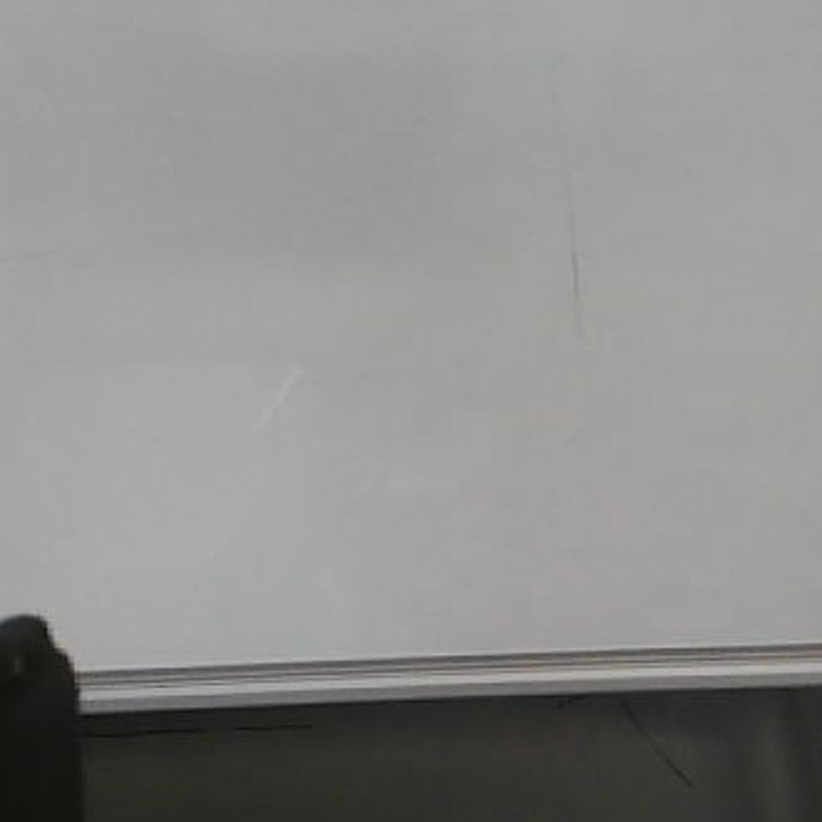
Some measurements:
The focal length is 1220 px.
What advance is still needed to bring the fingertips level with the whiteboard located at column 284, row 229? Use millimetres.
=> 245 millimetres.
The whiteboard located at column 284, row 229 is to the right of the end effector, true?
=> No.
